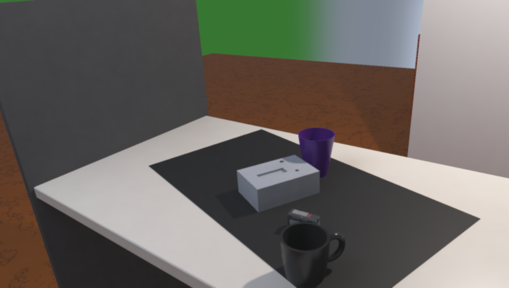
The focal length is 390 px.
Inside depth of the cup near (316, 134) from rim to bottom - 3.7 inches
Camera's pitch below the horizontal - 23°
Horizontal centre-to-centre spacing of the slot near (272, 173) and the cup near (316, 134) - 5.4 inches
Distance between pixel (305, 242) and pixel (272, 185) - 6.6 inches
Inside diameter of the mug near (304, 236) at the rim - 2.6 inches
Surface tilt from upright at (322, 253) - 2°
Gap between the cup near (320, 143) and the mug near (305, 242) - 10.3 inches
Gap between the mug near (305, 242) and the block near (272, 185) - 6.1 inches
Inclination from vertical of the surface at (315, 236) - 3°
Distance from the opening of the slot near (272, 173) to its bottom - 0.2 inches
